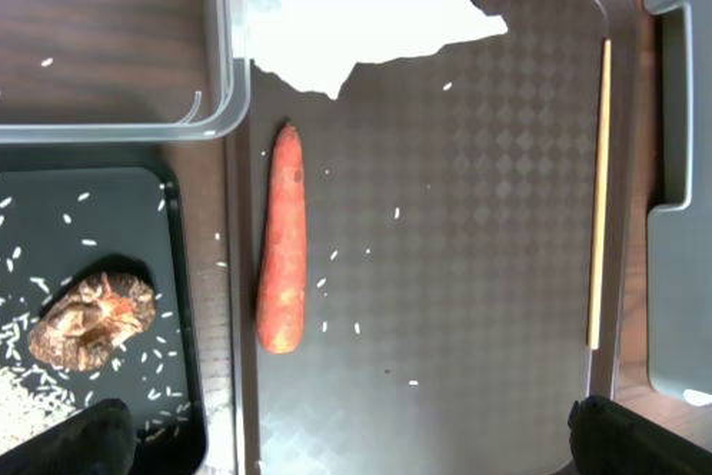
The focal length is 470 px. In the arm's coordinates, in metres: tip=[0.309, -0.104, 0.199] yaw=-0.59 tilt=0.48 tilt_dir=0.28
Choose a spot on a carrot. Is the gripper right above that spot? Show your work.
Carrot: pixel (279, 314)
Where the gripper would land: (249, 281)
Offset right in the picture ≈ 0.016 m
Offset up in the picture ≈ -0.017 m
Picture right, in the arm's axes = (cos(yaw), sin(yaw)) = (cos(-0.59), sin(-0.59)) = (0.831, -0.556)
Picture up, in the arm's axes = (-sin(yaw), cos(yaw)) = (0.556, 0.831)
Move = offset right · picture right + offset up · picture up = 0.016 · (0.831, -0.556) + (-0.017) · (0.556, 0.831) = (0.004, -0.023) m
Target = tip + move = (0.309, -0.104) + (0.004, -0.023) = (0.313, -0.127) m
Length of the move = √(0.004² + (-0.023)²) = 0.023 m
Lined up (within 0.02 m)? 0.023 ≥ 0.02, so no
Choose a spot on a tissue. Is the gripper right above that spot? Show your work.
Tissue: pixel (313, 36)
Where the gripper would land: (249, 281)
Offset right in the picture ≈ 0.033 m
Offset up in the picture ≈ 0.141 m
Picture right, in the arm's axes = (cos(yaw), sin(yaw)) = (cos(-0.59), sin(-0.59)) = (0.831, -0.556)
Picture up, in the arm's axes = (-sin(yaw), cos(yaw)) = (0.556, 0.831)
Move = offset right · picture right + offset up · picture up = 0.033 · (0.831, -0.556) + 0.141 · (0.556, 0.831) = (0.106, 0.099) m
Target = tip + move = (0.309, -0.104) + (0.106, 0.099) = (0.415, -0.005) m
Length of the move = √(0.106² + 0.099²) = 0.145 m
Lined up (within 0.02 m)? 0.145 ≥ 0.02, so no
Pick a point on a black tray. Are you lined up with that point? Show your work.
Black tray: pixel (43, 173)
Where the gripper would land: (249, 281)
Offset right in the picture ≈ -0.108 m
Offset up in the picture ≈ 0.062 m
Picture right, in the arm's axes = (cos(yaw), sin(yaw)) = (cos(-0.59), sin(-0.59)) = (0.831, -0.556)
Picture up, in the arm's axes = (-sin(yaw), cos(yaw)) = (0.556, 0.831)
Move = offset right · picture right + offset up · picture up = -0.108 · (0.831, -0.556) + 0.062 · (0.556, 0.831) = (-0.055, 0.112) m
Target = tip + move = (0.309, -0.104) + (-0.055, 0.112) = (0.254, 0.008) m
Length of the move = √((-0.055)² + 0.112²) = 0.125 m
Lined up (within 0.02 m)? 0.125 ≥ 0.02, so no
